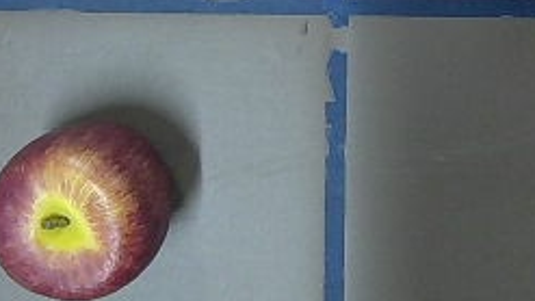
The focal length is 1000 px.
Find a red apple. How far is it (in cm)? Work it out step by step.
Pixel: (81, 204)
Edges: (44, 137), (118, 287)
Apparent size = √((118 - 44)² + (287 - 137)²) = 167 px
Actual size ≈ 7.2 cm
Distance from the camera = focal length × actual size / apparent size = 1000 × 7.2 / 167 = 43.1 cm
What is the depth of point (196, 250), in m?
0.493
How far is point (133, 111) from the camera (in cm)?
48.3
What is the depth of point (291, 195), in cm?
48.9
